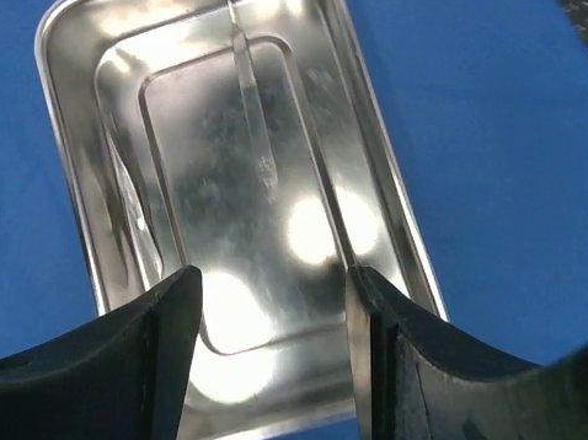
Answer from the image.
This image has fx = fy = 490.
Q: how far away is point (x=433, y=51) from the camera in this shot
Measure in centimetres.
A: approximately 27.0 cm
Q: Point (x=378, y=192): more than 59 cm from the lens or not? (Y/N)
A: N
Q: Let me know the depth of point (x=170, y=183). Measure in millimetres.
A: approximately 281 mm
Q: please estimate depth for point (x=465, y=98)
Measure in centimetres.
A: approximately 26.6 cm
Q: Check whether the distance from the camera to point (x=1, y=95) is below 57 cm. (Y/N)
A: Y
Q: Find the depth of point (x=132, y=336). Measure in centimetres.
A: approximately 8.7 cm
